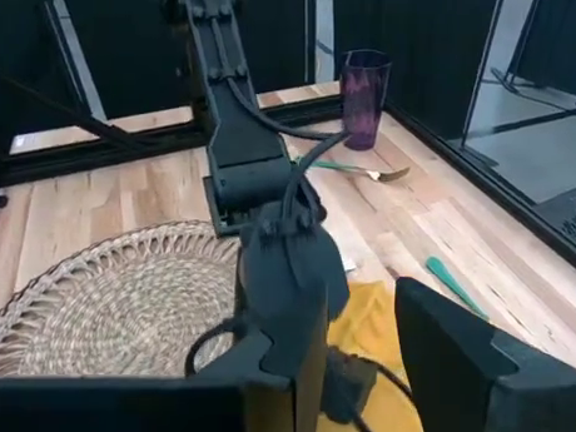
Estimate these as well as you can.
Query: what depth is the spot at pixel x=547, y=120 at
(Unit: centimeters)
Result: 229.3 cm
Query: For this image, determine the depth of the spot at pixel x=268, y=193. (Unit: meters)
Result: 0.316 m
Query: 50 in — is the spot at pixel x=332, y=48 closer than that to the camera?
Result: no
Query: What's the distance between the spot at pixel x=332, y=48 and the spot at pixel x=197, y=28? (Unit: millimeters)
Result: 1424 mm
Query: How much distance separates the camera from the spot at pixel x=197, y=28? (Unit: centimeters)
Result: 35.3 cm
